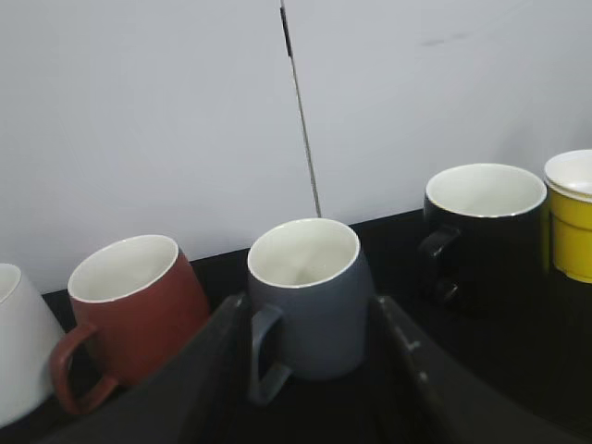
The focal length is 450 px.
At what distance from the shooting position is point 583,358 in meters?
0.289

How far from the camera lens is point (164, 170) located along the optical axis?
0.439 metres

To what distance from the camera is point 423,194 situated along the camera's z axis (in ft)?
1.612

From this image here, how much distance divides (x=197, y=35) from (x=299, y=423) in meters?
0.313

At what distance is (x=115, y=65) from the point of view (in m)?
0.392

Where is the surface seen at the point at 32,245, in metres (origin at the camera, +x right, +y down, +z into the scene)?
(-0.260, 0.039, 0.453)

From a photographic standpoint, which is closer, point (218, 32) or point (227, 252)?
point (218, 32)

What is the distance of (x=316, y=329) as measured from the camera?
0.273 meters

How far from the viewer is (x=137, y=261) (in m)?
0.368

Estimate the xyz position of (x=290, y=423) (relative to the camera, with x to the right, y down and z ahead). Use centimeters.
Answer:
(-0.4, 13.5, 28.5)

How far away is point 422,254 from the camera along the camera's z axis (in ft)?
1.026

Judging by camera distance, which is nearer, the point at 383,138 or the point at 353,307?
the point at 353,307

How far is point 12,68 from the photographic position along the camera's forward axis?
382mm

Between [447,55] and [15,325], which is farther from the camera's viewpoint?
[447,55]

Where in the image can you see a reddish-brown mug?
(134, 315)

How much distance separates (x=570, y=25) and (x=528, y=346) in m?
0.311

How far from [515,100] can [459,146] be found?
0.226 ft

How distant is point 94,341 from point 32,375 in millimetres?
66
